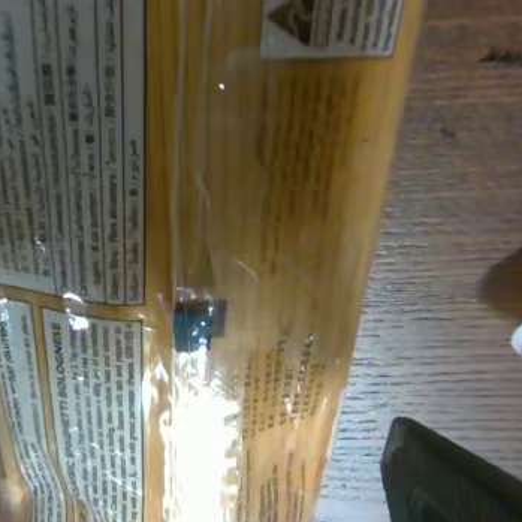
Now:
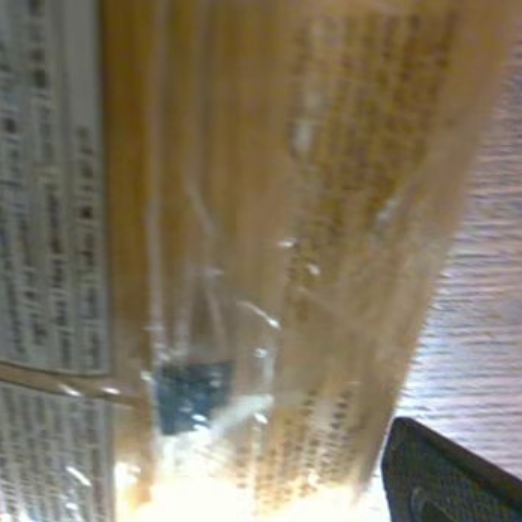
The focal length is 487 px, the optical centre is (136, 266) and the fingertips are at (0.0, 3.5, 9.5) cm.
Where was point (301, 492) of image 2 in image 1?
[280, 419]
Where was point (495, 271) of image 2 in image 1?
[431, 259]
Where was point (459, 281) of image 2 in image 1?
[404, 267]
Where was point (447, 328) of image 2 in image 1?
[399, 305]
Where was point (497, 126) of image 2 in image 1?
[418, 148]
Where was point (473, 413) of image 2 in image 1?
[426, 380]
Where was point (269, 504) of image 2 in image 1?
[256, 425]
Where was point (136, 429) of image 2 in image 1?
[160, 348]
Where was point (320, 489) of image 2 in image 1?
[295, 418]
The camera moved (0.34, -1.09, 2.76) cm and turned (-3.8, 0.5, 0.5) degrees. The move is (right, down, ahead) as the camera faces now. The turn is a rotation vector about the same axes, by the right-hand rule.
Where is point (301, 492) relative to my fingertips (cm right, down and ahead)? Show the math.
Match in image 1: (280, 419)
Lens distortion: small
With the camera's turn undone = (280, 419) rotated by (3.8, -0.5, -0.5) degrees = (274, 383)
Shift in y = 383 - 492 = -109 px
Pixels from centre = 383 - 266 = 117 px
Depth = (focal length × move down - pixels from centre × move ahead) / shift = (487 × (-1.09) - 117 × 2.76) / (-109) = (-530.83 - 322.92) / (-109) = -853.75 / (-109) = 7.8 cm
Right of the camera = (x - centre x) × depth / focal length = (301 - 136) × 7.8 / 487 = 2.6 cm
Down from the camera = (y - centre y) × depth / focal length = (492 - 266) × 7.8 / 487 = 3.6 cm
Offset = (right, down, depth) - fingertips = (2.6, 3.6, 7.8) - (0.0, 3.5, 9.5) = (2.6, 0.1, -1.7) cm
Between the fingers? maybe
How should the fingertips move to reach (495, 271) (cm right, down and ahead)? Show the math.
Match in image 1: (431, 259)
Lens distortion: small
With the camera's turn undone = (431, 259) rotated by (3.8, -0.5, -0.5) degrees = (426, 224)
Shift in x = 426 - 495 = -69 px
Pixels from centre = 426 - 136 = 290 px
Depth = (focal length × move right - pixels from centre × move ahead) / shift = (487 × 0.34 - 290 × 2.76) / (-69) = (165.58 - 800.4) / (-69) = -634.82 / (-69) = 9.2 cm
Right of the camera = (x - centre x) × depth / focal length = (495 - 136) × 9.2 / 487 = 6.8 cm
Down from the camera = (y - centre y) × depth / focal length = (271 - 266) × 9.2 / 487 = 0.1 cm
Offset = (right, down, depth) - fingertips = (6.8, 0.1, 9.2) - (0.0, 3.5, 9.5) = (6.8, -3.4, -0.3) cm
Between the fingers? no
